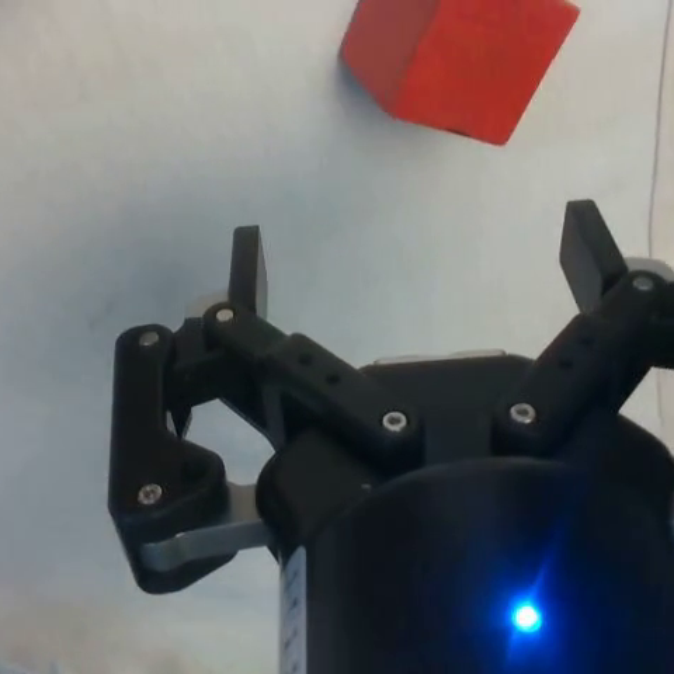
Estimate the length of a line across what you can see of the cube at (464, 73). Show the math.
True size ≈ 6.4 cm
Opposite edges: (351, 73), (545, 73)
Size in pixels = 545 - 351 = 194 px
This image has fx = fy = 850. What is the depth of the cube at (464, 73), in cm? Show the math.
Depth = focal length * true size / size in pixels = 850 * 6.4 / 194 = 28.0 cm
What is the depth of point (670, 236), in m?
0.42
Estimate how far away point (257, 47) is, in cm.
29.6
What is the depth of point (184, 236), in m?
0.34
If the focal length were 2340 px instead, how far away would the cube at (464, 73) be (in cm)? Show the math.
Depth = focal length * true size / size in pixels = 2340 * 6.4 / 194 = 77.2 cm
